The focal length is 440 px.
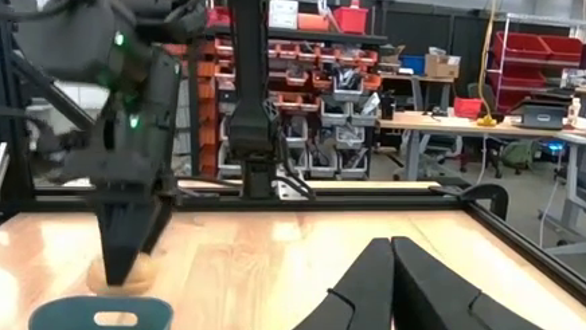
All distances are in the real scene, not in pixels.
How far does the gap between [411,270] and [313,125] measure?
206.6cm

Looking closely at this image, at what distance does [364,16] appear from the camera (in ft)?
6.73

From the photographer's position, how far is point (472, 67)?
3717 mm

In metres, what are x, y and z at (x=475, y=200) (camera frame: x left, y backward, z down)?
(-0.319, -0.724, 0.062)

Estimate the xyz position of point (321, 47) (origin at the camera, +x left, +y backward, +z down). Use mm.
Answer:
(-141, -2039, -547)

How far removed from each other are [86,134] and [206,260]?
245mm

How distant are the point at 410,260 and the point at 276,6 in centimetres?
207.4

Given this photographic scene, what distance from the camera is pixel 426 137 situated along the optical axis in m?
2.91

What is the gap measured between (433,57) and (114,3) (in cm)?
346.2

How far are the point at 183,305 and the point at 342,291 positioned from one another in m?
0.41

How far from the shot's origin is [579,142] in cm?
200.5

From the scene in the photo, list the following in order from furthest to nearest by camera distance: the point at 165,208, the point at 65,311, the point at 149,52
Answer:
the point at 165,208, the point at 149,52, the point at 65,311

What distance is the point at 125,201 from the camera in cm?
35.5

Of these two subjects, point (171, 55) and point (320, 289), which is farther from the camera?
point (320, 289)

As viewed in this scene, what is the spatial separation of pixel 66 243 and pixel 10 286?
0.11 m

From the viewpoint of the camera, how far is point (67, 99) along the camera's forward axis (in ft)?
2.17

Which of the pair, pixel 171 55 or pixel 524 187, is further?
pixel 524 187

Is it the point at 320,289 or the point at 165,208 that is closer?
the point at 165,208

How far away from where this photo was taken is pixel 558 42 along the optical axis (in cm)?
337.9

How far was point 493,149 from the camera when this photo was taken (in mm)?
3667

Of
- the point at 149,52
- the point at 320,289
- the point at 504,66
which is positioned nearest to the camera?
the point at 149,52

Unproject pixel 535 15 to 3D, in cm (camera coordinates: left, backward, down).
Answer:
(-264.3, -447.3, -164.0)

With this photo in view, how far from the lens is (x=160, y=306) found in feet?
1.13
